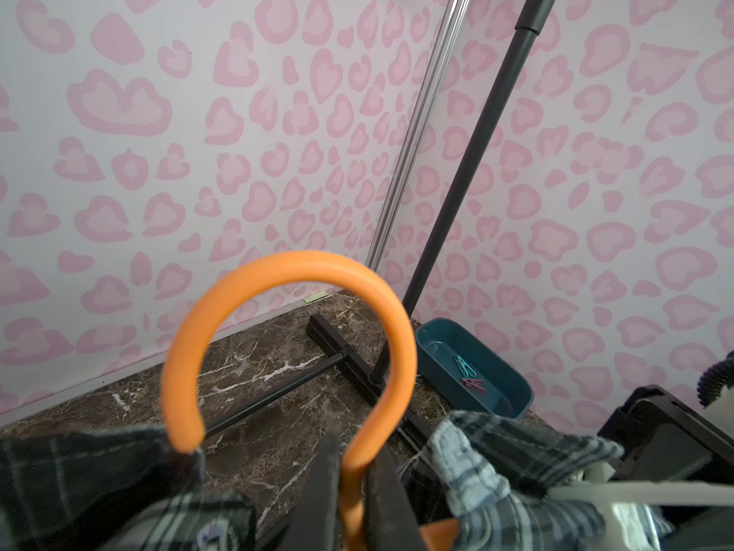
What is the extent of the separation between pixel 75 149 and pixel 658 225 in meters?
0.861

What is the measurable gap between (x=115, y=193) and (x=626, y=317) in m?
0.870

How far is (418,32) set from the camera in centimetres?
63.5

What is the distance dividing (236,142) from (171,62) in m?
0.121

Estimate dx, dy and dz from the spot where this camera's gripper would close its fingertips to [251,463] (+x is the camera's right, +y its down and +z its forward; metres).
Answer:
(-0.160, 0.199, 0.333)

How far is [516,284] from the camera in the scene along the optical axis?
726 mm

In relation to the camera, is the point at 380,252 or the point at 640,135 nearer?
the point at 640,135

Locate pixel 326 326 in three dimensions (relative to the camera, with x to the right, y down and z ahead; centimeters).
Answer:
(-8.7, 10.1, 64.5)

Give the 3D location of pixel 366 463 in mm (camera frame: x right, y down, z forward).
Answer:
(0, 46, 80)

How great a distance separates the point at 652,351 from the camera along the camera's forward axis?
60.2 centimetres

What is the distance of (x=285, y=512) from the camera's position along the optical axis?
39.8 cm

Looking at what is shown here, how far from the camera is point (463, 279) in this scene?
2.642ft

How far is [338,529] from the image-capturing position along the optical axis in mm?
75

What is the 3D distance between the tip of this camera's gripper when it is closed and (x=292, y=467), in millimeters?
421

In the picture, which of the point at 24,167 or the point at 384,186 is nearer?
the point at 24,167

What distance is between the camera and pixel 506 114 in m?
0.658

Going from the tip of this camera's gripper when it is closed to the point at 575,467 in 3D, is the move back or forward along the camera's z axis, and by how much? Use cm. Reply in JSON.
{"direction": "forward", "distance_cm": 2.4}

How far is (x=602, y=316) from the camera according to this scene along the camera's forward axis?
638 millimetres

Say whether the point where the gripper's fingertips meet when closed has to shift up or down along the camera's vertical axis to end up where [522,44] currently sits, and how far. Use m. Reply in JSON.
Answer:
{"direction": "up", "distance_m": 0.273}

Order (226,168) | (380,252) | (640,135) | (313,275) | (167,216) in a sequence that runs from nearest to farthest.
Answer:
(313,275) → (167,216) → (226,168) → (640,135) → (380,252)

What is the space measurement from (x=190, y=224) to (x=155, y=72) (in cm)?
19.4

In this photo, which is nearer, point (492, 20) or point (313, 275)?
point (313, 275)

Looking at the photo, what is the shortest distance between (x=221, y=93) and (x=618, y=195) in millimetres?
683

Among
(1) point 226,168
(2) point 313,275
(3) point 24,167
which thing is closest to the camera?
(2) point 313,275

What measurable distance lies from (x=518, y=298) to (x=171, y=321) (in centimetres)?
72.5

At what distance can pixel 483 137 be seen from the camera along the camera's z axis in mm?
376

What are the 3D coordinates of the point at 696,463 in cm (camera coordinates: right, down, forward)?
(16.5, 8.8, 16.2)
